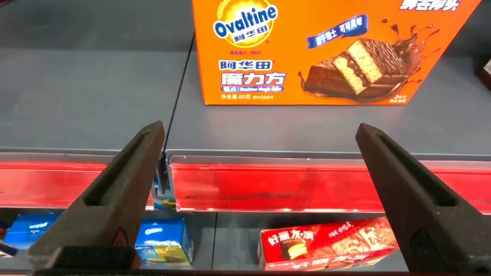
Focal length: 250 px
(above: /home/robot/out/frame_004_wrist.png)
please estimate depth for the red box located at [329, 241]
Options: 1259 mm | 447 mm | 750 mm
447 mm
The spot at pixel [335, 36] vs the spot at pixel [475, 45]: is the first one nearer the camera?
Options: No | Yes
Yes
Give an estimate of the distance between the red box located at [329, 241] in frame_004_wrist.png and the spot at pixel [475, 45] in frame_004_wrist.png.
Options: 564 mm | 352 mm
352 mm
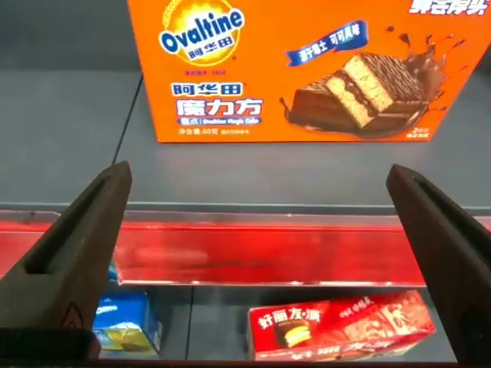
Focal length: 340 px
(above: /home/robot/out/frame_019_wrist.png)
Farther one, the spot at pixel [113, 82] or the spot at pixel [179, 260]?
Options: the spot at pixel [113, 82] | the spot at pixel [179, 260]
the spot at pixel [113, 82]
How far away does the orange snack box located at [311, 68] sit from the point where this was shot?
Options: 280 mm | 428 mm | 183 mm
183 mm
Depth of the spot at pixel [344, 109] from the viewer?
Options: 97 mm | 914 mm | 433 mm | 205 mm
205 mm
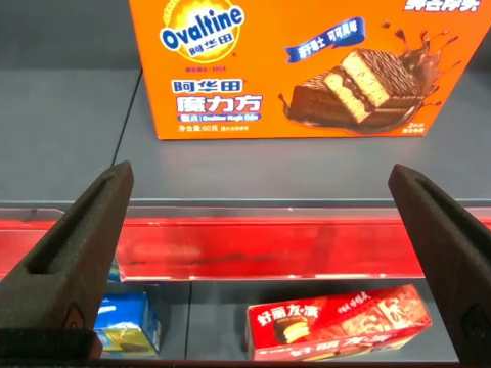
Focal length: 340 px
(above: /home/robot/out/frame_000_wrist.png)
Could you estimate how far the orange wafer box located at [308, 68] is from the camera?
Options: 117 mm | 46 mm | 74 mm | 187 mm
187 mm
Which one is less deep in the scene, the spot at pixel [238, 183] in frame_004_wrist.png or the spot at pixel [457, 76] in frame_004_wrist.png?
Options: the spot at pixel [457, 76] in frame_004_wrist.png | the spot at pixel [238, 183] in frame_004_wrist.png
the spot at pixel [238, 183] in frame_004_wrist.png
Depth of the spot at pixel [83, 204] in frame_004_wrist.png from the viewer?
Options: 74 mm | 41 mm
74 mm
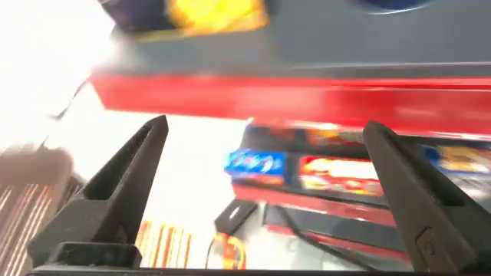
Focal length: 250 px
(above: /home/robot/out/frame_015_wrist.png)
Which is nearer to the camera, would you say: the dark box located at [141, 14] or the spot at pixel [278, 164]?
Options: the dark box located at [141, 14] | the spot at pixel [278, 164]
the dark box located at [141, 14]
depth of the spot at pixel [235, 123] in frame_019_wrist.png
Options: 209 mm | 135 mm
209 mm
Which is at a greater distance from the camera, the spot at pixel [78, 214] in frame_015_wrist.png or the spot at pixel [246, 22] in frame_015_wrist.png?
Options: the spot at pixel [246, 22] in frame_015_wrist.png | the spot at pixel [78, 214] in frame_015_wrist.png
the spot at pixel [246, 22] in frame_015_wrist.png
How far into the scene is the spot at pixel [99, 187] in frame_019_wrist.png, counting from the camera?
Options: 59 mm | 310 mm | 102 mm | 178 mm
102 mm
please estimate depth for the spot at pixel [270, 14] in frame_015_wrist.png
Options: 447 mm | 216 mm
216 mm
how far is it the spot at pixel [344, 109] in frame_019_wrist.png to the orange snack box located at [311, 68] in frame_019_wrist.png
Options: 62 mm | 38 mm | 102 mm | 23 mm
38 mm
